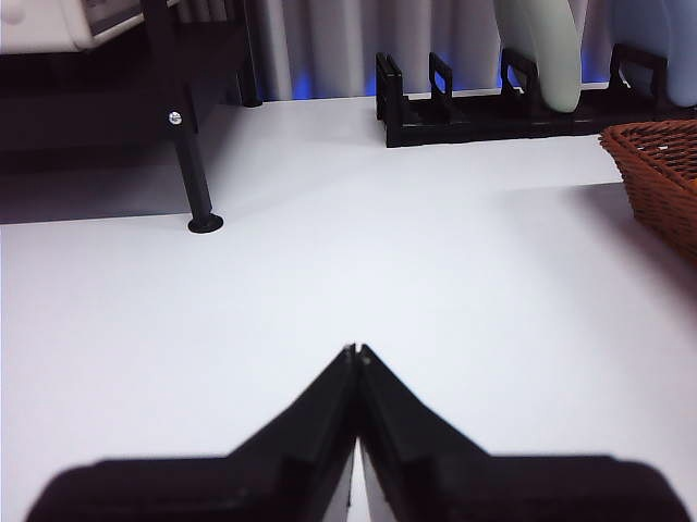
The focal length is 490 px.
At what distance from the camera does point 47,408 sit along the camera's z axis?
0.255 metres

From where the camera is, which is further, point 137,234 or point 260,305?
point 137,234

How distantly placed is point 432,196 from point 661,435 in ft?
0.883

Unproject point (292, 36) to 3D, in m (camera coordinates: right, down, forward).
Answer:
(-0.093, -0.324, 0.713)

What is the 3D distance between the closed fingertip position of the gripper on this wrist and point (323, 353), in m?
0.151

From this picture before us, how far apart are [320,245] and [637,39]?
476mm

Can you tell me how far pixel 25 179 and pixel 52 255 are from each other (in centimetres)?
18.5

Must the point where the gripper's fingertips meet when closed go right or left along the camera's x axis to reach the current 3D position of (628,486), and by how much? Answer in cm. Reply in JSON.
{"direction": "right", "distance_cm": 2.9}

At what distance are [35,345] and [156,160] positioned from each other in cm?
29.7

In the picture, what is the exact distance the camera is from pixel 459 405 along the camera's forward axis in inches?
9.75

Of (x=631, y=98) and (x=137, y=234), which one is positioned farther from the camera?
(x=631, y=98)

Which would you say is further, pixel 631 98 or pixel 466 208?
pixel 631 98

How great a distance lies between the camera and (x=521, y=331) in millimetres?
292

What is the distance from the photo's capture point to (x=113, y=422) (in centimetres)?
24.6

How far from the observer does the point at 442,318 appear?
0.304 metres

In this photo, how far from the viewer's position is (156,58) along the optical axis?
0.330 meters

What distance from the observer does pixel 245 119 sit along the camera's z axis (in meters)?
0.666

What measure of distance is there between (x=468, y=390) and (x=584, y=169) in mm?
323

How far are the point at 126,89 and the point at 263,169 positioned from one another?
0.187 m

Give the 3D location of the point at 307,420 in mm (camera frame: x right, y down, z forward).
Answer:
(-9, 28, 89)

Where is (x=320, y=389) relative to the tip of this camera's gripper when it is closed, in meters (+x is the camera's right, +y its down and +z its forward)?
(-0.007, -0.001, -0.032)

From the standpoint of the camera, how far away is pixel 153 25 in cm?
32.1

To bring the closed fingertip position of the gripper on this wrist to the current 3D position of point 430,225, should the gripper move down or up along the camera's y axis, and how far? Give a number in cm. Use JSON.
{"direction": "up", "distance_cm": 5.6}

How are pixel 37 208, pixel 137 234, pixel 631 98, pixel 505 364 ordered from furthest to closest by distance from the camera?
pixel 631 98, pixel 37 208, pixel 137 234, pixel 505 364

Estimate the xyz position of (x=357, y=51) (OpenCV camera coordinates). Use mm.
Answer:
(1, -304, 715)

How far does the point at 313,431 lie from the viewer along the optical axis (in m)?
0.085

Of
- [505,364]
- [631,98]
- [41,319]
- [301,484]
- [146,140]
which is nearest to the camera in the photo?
[301,484]
